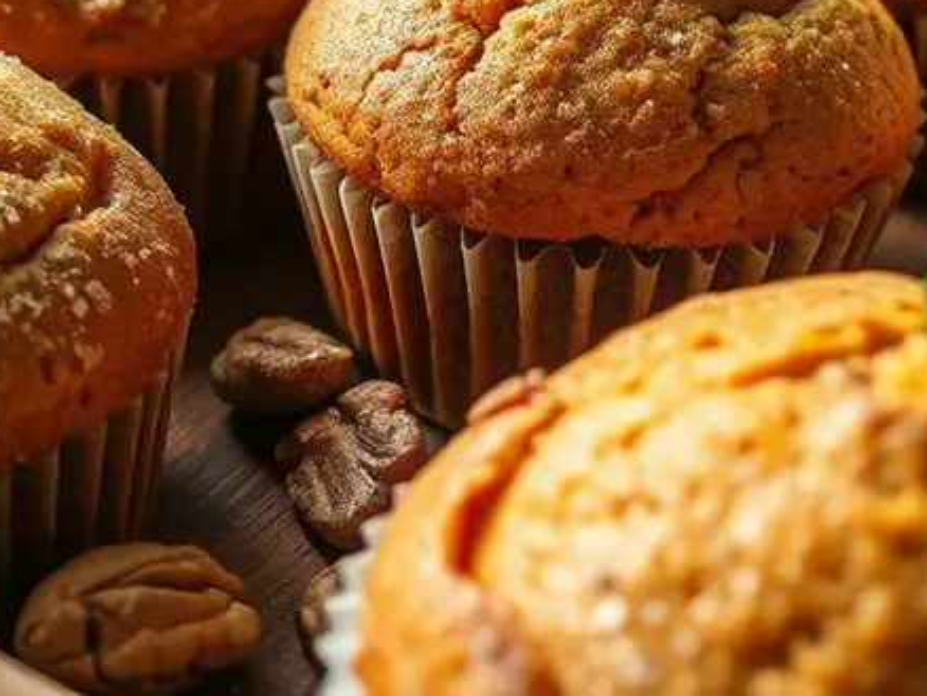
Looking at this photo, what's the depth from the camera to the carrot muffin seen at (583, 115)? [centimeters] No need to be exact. That's 37 cm.
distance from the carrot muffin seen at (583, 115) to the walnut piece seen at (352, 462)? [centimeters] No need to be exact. It's about 5 cm.
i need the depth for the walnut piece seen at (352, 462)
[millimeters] The walnut piece seen at (352, 462) sits about 373 mm away.
